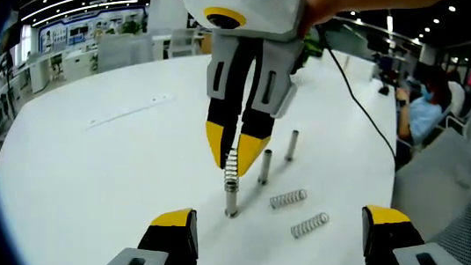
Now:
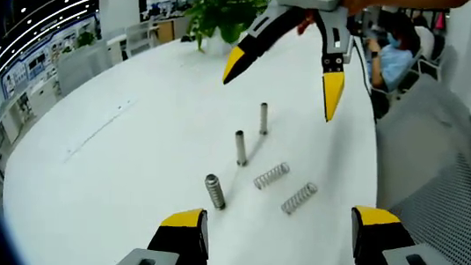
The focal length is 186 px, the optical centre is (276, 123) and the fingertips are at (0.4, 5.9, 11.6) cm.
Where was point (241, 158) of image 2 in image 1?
[262, 176]
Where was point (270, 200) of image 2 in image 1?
[281, 221]
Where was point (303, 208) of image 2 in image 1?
[312, 235]
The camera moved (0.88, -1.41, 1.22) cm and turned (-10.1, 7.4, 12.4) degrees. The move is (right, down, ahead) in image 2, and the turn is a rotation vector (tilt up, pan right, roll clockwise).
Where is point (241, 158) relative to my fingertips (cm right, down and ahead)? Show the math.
Same point in image 1: (262, 176)
Lens distortion: small
With the camera's turn undone = (262, 176) rotated by (10.1, -7.4, -12.4) degrees = (247, 147)
Disparity in y = 147 − 158 = -11 px
Pixels from centre = 147 − 123 = 24 px
Depth = (focal length × move down − pixels from centre × move ahead) / disparity = (186 × (-1.41) − 24 × 1.22) / (-11) = (-262.26 − 29.28) / (-11) = -291.54 / (-11) = 26.5 cm
Right of the camera = (x − centre x) × depth / focal length = (241 − 276) × 26.5 / 186 = -5.0 cm
Down from the camera = (y − centre y) × depth / focal length = (158 − 123) × 26.5 / 186 = 5.0 cm
Offset = (right, down, depth) − fingertips = (-5.0, 5.0, 26.5) − (0.4, 5.9, 11.6) = (-5.4, -0.9, 14.9) cm
If I closed now, would that point be between the fingertips? no
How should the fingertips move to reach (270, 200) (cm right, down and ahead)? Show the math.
Same point in image 1: (281, 221)
Lens distortion: too large to triangulate
Depth by eye ≈ 22.8 cm
Right of the camera ≈ -0.8 cm
Down from the camera ≈ 9.9 cm
Offset = (right, down, depth) − fingertips = (-0.8, 9.9, 22.8) − (0.4, 5.9, 11.6) = (-1.2, 4.0, 11.2) cm
If I closed now, would that point be between the fingertips? no
